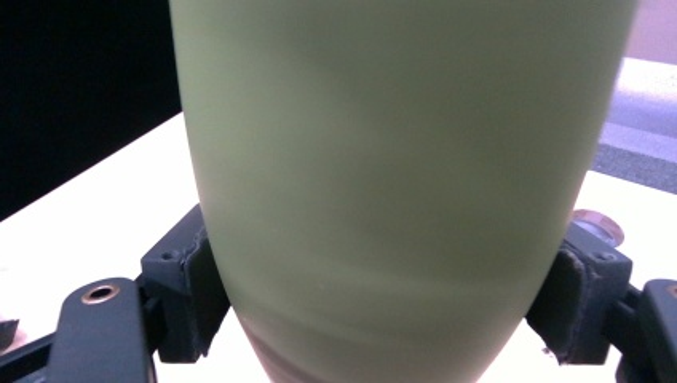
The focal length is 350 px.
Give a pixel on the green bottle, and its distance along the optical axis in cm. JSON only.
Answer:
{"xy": [399, 182], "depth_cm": 4.5}

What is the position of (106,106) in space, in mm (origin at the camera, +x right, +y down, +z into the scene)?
(-599, -220, 891)

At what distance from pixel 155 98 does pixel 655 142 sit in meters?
1.921

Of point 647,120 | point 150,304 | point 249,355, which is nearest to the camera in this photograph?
point 150,304

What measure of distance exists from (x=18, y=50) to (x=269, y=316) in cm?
90.7

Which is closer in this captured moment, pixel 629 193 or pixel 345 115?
pixel 345 115

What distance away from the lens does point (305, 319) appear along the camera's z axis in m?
0.061

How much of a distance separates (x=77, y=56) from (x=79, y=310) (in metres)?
0.978

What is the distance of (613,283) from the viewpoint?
66 mm

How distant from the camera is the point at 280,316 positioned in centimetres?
6.3

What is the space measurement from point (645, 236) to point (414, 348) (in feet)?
1.226

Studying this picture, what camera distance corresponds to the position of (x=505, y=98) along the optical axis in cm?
4.0

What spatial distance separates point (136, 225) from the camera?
38.5 cm

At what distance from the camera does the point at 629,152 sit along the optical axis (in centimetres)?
140.5

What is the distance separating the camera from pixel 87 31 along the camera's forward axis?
0.805 metres

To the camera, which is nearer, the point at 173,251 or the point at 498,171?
the point at 498,171

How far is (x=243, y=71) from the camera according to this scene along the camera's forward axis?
0.043 metres

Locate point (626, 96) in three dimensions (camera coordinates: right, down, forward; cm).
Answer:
(128.8, -42.2, 153.6)
